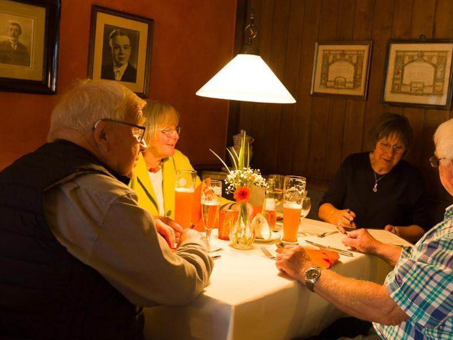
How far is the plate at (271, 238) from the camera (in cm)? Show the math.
Edge pixels: (254, 238), (281, 235)
Real size parallel to the image plane ≈ 10.0 cm
Size in the image = sqrt((281 - 254)^2 + (238 - 235)^2) = 27 px
Focal length ≈ 500 px
Distance = focal length * real size / size in the image = 500 * 10.0 / 27 = 185.2 cm
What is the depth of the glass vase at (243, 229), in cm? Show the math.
Edge pixels: (242, 203), (241, 249)
Real size parallel to the image plane ≈ 16.2 cm
Size in the image = sqrt((242 - 241)^2 + (249 - 203)^2) = 46 px
Distance = focal length * real size / size in the image = 500 * 16.2 / 46 = 176.1 cm
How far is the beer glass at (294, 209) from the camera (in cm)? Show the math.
Edge pixels: (295, 176), (289, 243)
Real size parallel to the image plane ≈ 25.2 cm
Size in the image = sqrt((295 - 289)^2 + (243 - 176)^2) = 67 px
Distance = focal length * real size / size in the image = 500 * 25.2 / 67 = 188.1 cm
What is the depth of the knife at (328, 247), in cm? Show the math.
Edge pixels: (305, 242), (353, 255)
Real size parallel to the image plane ≈ 18.1 cm
Size in the image = sqrt((353 - 305)^2 + (255 - 242)^2) = 50 px
Distance = focal length * real size / size in the image = 500 * 18.1 / 50 = 181.0 cm
